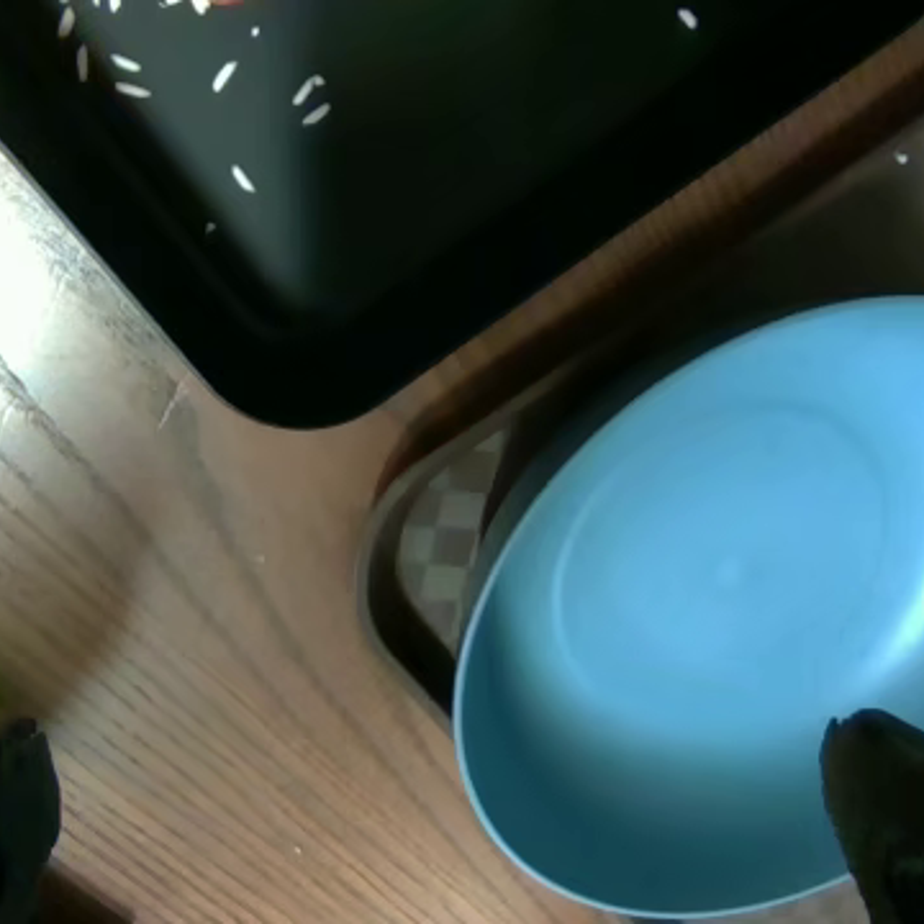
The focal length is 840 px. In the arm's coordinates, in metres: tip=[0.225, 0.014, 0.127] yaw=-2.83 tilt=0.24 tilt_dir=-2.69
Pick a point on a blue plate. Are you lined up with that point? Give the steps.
Blue plate: pixel (820, 542)
Going straight down, the gripper lands at: (327, 437)
Error right in the picture ≈ 0.160 m
Error up in the picture ≈ -0.064 m
Picture right, in the arm's axes = (cos(yaw), sin(yaw)) = (cos(-2.83), sin(-2.83)) = (-0.952, -0.307)
Picture up, in the arm's axes = (-sin(yaw), cos(yaw)) = (0.307, -0.952)
Move = error right × picture right + error up × picture up = 0.160 × (-0.952, -0.307) + (-0.064) × (0.307, -0.952) = (-0.172, 0.012) m
New position = tip + move = (0.225, 0.014) + (-0.172, 0.012) = (0.053, 0.026) m
Length of the move = √((-0.172)² + 0.012²) = 0.172 m
Lined up (within 0.02 m)? 0.172 ≥ 0.02, so no
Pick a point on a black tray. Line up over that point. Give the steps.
Black tray: pixel (527, 116)
Going straight down, the gripper lands at: (327, 437)
Error right in the picture ≈ 0.055 m
Error up in the picture ≈ 0.064 m
Picture right, in the arm's axes = (cos(yaw), sin(yaw)) = (cos(-2.83), sin(-2.83)) = (-0.952, -0.307)
Picture up, in the arm's axes = (-sin(yaw), cos(yaw)) = (0.307, -0.952)
Move = error right × picture right + error up × picture up = 0.055 × (-0.952, -0.307) + 0.064 × (0.307, -0.952) = (-0.033, -0.078) m
New position = tip + move = (0.225, 0.014) + (-0.033, -0.078) = (0.192, -0.064) m
Length of the move = √((-0.033)² + (-0.078)²) = 0.085 m
Lined up to begin with (within 0.02 m)? 0.085 ≥ 0.02, so no
